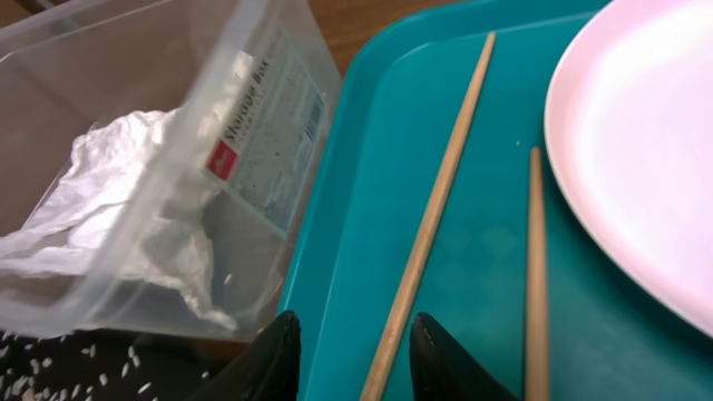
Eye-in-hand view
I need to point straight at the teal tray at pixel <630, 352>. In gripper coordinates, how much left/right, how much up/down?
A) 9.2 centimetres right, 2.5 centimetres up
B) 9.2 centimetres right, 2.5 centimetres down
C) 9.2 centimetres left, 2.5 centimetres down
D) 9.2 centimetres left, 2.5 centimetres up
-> B)
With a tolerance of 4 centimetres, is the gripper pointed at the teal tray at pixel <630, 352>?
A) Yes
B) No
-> B)
